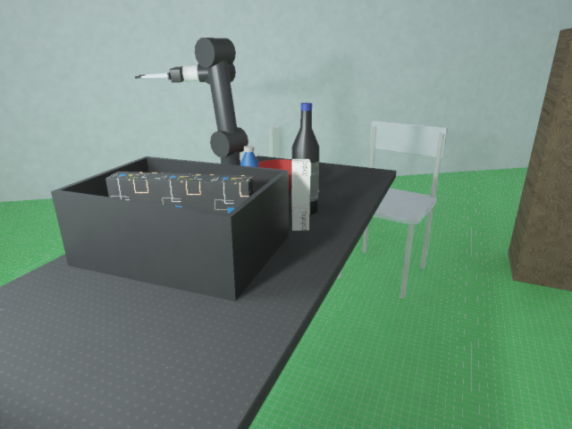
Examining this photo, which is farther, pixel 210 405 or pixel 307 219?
pixel 307 219

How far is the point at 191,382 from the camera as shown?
57.0 centimetres

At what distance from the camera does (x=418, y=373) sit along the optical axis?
5.499 ft

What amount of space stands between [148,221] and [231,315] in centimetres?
23.1

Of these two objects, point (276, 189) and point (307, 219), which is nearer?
point (276, 189)

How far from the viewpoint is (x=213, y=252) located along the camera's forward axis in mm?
727

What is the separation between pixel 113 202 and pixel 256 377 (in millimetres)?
426

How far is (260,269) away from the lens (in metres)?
0.85

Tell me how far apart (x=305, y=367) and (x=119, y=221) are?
1.19m

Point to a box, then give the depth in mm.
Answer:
[300, 194], 1004 mm

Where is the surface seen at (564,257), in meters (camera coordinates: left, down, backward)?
(-1.503, 0.234, -2.186)

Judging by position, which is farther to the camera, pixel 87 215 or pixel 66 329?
pixel 87 215

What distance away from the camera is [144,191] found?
0.83 metres

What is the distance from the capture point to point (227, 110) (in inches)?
48.42

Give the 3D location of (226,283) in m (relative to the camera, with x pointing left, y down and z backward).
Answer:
(0.109, 0.127, -0.743)

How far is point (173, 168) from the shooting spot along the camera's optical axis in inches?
41.02

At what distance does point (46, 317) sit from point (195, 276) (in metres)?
0.26

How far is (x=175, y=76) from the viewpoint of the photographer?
4.613ft
